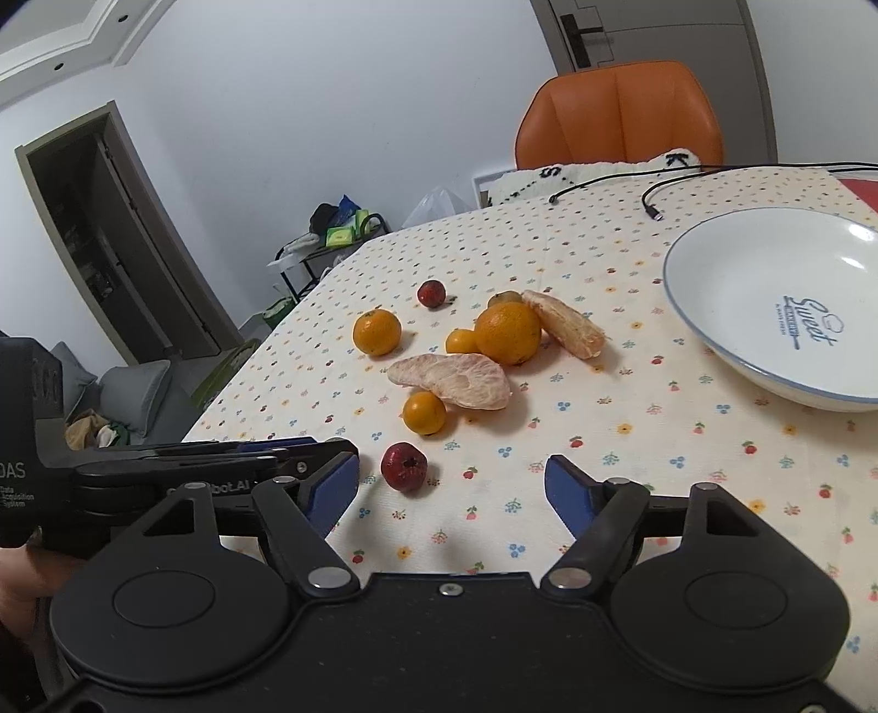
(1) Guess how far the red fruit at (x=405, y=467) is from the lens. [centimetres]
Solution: 20.7 cm
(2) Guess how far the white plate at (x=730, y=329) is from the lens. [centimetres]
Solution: 20.7 cm
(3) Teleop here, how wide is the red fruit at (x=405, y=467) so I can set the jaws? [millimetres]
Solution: 27 mm
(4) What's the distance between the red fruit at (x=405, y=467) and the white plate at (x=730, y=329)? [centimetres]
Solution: 20.7 cm
